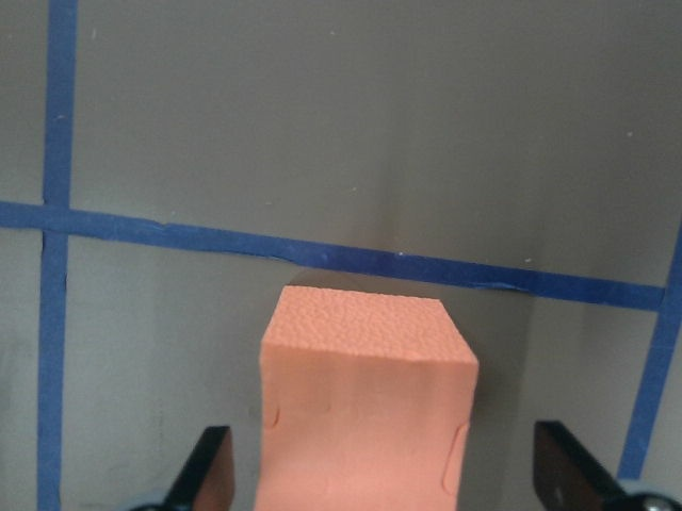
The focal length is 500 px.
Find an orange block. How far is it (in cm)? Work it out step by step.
Location: (367, 393)
Opposite edges: (261, 397), (472, 406)
Size in the image = sqrt((472 - 261)^2 + (406 - 397)^2) = 211 px
Actual size: about 5.6 cm
Depth = focal length * actual size / size in the image = 500 * 5.6 / 211 = 13.3 cm
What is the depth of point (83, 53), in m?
0.17
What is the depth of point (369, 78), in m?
0.17
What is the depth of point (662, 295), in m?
0.19
